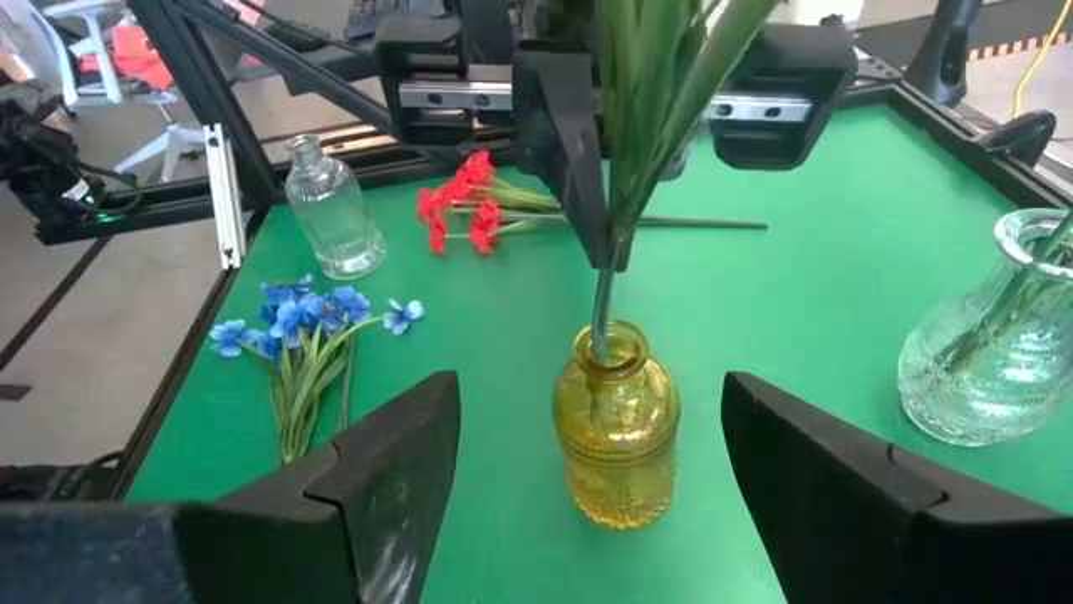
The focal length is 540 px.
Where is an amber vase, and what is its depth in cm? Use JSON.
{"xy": [616, 411], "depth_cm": 25.2}
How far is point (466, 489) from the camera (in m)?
0.346
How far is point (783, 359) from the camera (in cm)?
38.5
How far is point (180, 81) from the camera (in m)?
0.531
